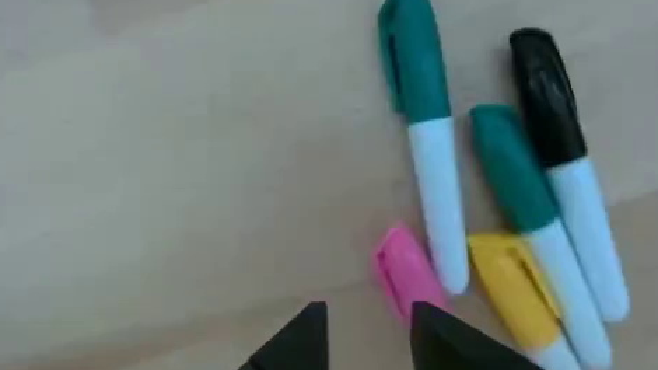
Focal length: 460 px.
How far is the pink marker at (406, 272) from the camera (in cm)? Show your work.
Actual size: about 1.7 cm
Edges: (382, 284), (430, 262)
Size in the image = sqrt((430 - 382)^2 + (284 - 262)^2) = 53 px
Distance = focal length * actual size / size in the image = 460 * 1.7 / 53 = 14.8 cm
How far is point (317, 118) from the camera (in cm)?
14.0
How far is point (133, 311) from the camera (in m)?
0.151
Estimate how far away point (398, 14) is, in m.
0.130
